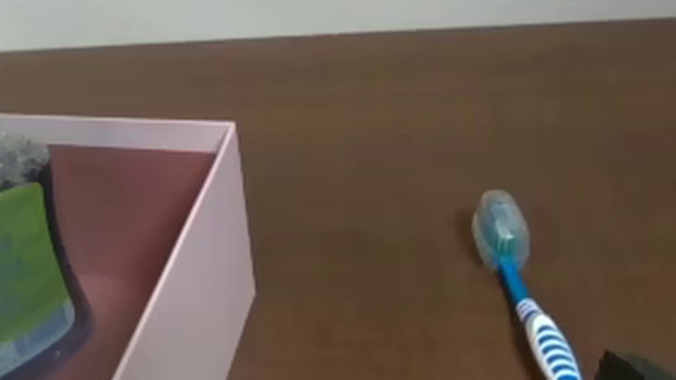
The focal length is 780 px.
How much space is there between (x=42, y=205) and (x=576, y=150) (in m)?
0.305

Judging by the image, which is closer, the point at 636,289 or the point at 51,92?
the point at 636,289

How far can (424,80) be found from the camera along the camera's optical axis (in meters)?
0.553

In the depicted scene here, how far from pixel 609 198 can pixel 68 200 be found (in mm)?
272

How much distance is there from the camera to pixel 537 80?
1.790 ft

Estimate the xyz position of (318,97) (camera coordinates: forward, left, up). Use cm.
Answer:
(53.8, 1.5, 6.4)

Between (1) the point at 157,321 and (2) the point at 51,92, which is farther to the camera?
(2) the point at 51,92

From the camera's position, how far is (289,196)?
440 mm

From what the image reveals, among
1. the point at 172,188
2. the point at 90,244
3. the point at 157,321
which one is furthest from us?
the point at 90,244

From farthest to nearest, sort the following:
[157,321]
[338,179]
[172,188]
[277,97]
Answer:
[277,97]
[338,179]
[172,188]
[157,321]

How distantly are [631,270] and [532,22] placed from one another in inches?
11.26

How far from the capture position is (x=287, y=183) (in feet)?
1.481

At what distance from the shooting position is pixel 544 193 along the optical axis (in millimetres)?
438

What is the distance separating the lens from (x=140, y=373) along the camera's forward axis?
0.227m

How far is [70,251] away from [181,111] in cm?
17.4

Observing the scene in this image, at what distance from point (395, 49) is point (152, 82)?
18.3 centimetres

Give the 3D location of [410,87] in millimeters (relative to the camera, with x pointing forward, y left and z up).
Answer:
(543, -46, 70)

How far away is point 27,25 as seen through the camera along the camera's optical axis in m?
0.621

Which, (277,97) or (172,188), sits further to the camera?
(277,97)

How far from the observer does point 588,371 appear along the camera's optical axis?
0.337 meters

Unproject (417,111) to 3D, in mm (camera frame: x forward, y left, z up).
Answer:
(517, -48, 51)

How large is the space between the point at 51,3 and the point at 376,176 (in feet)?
1.093

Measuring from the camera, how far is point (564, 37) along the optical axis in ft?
1.965
